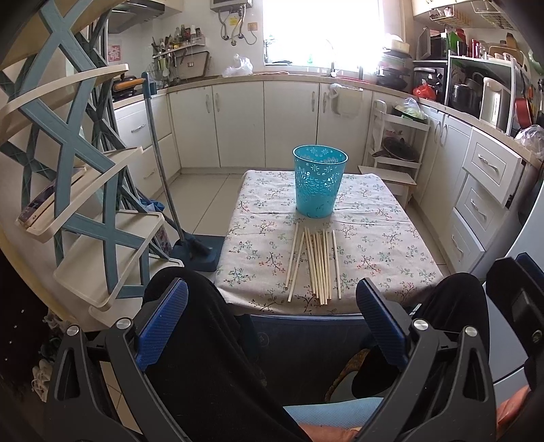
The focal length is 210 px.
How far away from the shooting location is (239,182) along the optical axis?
159.0 centimetres

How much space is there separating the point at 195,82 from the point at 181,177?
819 mm

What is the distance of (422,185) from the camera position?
3.768ft

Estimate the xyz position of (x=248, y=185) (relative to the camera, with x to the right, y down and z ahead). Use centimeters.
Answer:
(-7.2, -11.5, 66.9)

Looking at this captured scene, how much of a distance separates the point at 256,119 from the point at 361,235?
47.57 inches

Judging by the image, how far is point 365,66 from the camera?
4.454 ft

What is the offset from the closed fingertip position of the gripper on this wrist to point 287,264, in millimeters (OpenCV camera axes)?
(33, 53, 285)

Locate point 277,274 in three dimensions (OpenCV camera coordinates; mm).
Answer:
(14, 102, 394)

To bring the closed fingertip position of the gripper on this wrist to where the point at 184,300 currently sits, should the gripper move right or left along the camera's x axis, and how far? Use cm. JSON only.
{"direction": "left", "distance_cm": 4.9}

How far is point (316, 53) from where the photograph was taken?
55.10 inches

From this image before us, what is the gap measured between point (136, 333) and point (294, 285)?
1.086ft

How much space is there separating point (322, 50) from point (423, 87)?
94.6 centimetres

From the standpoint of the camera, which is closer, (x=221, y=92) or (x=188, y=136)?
(x=221, y=92)

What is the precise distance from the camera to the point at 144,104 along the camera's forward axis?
1.04 metres

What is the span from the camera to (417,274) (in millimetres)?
366

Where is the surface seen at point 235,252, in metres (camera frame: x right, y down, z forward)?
(-0.075, 0.066, 0.438)

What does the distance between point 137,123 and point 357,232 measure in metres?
1.37

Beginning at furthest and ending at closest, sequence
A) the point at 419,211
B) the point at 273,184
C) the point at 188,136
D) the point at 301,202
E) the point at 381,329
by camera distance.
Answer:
the point at 188,136 > the point at 419,211 > the point at 273,184 > the point at 301,202 > the point at 381,329

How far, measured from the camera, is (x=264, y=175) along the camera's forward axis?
0.72 m

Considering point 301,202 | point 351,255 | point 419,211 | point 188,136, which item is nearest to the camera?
point 351,255

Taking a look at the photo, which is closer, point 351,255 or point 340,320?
point 351,255

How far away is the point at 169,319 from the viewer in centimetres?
8.6

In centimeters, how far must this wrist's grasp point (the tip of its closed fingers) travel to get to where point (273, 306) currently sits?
25.0

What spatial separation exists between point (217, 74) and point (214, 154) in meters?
0.84

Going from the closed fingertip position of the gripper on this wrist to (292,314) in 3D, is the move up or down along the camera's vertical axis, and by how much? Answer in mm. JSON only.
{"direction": "down", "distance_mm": 129}

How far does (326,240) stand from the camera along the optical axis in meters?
0.47
